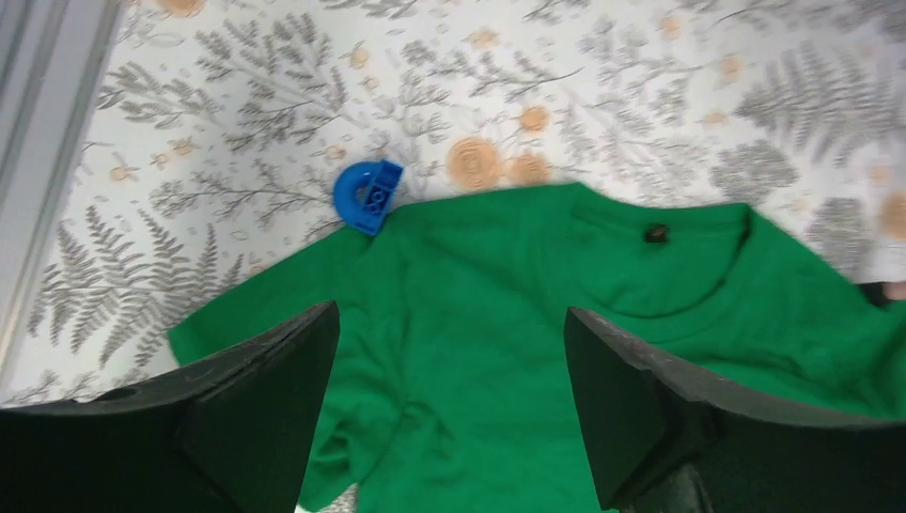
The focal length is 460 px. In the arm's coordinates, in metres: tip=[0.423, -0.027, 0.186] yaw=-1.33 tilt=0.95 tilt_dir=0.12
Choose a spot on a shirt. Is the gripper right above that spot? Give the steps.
Shirt: pixel (448, 422)
Spot straight below the gripper: (410, 304)
Error right in the image ≈ 0.026 m
Error up in the image ≈ -0.078 m
Image right, in the arm's axes = (cos(yaw), sin(yaw)) = (cos(-1.33), sin(-1.33)) = (0.238, -0.971)
Image up, in the arm's axes = (-sin(yaw), cos(yaw)) = (0.971, 0.238)
Move = error right × image right + error up × image up = 0.026 × (0.238, -0.971) + (-0.078) × (0.971, 0.238) = (-0.070, -0.044) m
Goal = tip + move = (0.423, -0.027) + (-0.070, -0.044) = (0.353, -0.071) m
Distance to move = √((-0.070)² + (-0.044)²) = 0.083 m
Lined up (within 0.02 m)? 0.083 ≥ 0.02, so no
